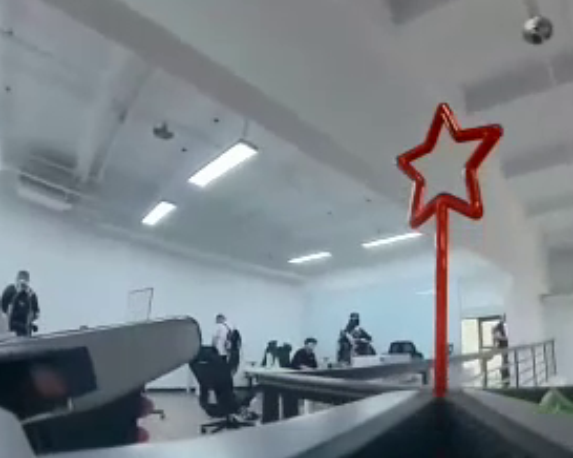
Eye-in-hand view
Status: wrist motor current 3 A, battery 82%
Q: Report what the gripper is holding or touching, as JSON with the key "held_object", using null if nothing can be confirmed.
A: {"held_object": null}
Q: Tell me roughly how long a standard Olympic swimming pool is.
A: 50 metres
Q: Quick one: depth of the spot at (506, 91) (m)?
A: 2.56
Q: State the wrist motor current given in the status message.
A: 3 A
Q: From the camera's point of view, is the star stick seen at (448, 164) or the spot at (485, 324) farther away?
A: spot at (485, 324)
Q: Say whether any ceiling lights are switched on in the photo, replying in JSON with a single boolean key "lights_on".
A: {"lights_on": true}
Q: If you stretched a string from the spot at (450, 28) straight to the star stick seen at (448, 164), how long would it be (m)?
A: 1.22
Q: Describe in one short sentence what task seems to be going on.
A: A red star-topped stick seems to be being handled or placed upright in an office-like room.
